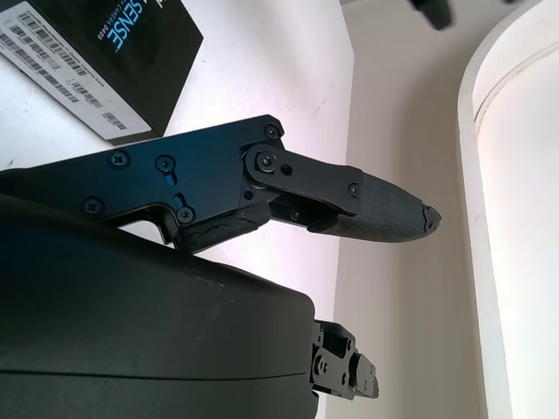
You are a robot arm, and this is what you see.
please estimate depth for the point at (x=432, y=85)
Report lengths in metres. 0.803 m.
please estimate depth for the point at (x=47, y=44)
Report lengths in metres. 0.154 m.
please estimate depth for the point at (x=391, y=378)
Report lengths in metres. 0.574 m.
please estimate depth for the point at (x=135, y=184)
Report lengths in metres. 0.073 m.
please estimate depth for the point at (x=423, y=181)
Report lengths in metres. 0.704 m.
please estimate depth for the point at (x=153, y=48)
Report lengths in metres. 0.196 m.
